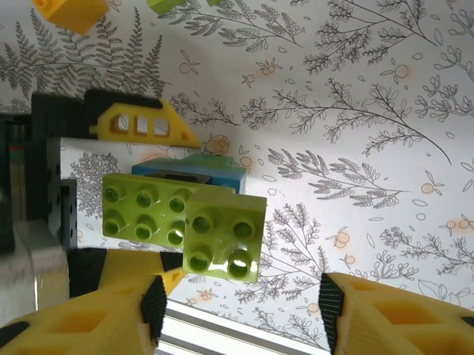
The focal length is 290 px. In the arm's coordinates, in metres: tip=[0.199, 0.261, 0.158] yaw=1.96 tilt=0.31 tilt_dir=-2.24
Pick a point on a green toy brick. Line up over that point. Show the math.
Green toy brick: at (224, 222)
Going straight down, the gripper lands at: (251, 254)
Offset right in the picture ≈ -0.010 m
Offset up in the picture ≈ 0.014 m
Picture right, in the arm's axes = (cos(yaw), sin(yaw)) = (cos(1.96), sin(1.96)) = (-0.379, 0.925)
Picture up, in the arm's axes = (-sin(yaw), cos(yaw)) = (-0.925, -0.379)
Move = offset right * picture right + offset up * picture up = -0.010 * (-0.379, 0.925) + 0.014 * (-0.925, -0.379) = (-0.009, -0.015) m
Target = tip + move = (0.199, 0.261) + (-0.009, -0.015) = (0.190, 0.246) m
Distance to move = sqrt((-0.009)^2 + (-0.015)^2) = 0.017 m
Lined up before moving (within 0.02 m)? 0.017 < 0.02, so yes
